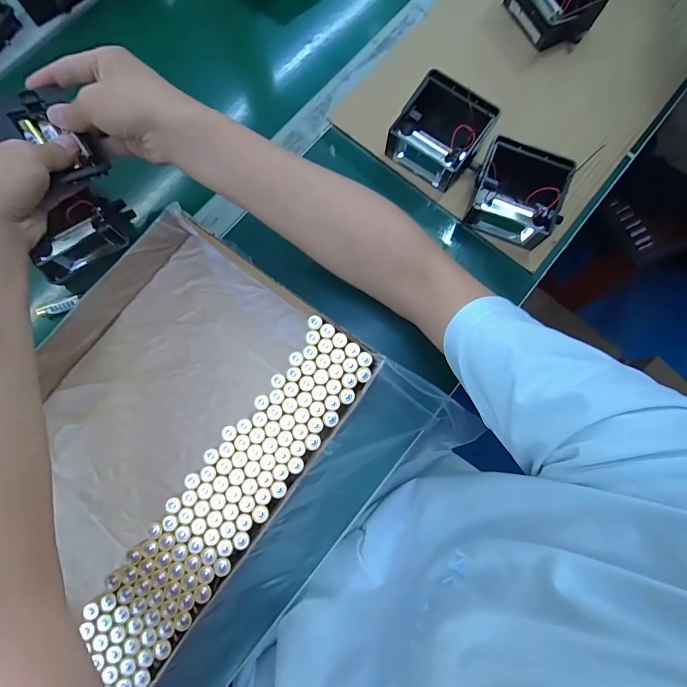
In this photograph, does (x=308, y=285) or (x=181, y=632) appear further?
(x=308, y=285)

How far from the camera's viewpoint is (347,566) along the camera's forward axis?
397 millimetres

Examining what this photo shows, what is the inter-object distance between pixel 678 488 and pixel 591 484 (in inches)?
1.48

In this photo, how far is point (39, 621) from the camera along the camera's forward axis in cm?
22.7

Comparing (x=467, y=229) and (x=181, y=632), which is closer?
(x=181, y=632)

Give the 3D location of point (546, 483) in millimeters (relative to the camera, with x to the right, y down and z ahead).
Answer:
(131, 90, 245)

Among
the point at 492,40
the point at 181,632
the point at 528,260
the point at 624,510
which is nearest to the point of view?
the point at 624,510

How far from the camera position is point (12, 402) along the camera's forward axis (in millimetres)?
258

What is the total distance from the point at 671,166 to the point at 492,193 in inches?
18.85

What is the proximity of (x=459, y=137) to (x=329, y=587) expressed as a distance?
50.2 cm

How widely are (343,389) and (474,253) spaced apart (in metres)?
0.223

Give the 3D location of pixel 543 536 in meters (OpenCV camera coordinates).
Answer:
(0.118, 0.114, 0.225)

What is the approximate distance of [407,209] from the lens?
0.446 metres

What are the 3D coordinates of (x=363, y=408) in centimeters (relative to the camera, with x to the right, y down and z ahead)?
(1.8, 5.9, 34.4)

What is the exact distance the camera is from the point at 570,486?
224 millimetres

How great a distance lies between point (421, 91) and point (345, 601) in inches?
20.72

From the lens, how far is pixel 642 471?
19.7cm

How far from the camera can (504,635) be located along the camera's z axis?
0.195 metres

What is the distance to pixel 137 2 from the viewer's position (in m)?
0.530

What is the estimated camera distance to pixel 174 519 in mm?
317

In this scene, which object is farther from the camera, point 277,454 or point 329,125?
point 329,125

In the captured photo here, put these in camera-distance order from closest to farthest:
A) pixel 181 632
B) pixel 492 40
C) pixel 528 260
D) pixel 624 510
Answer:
1. pixel 624 510
2. pixel 181 632
3. pixel 528 260
4. pixel 492 40

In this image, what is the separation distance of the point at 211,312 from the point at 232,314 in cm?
2.2
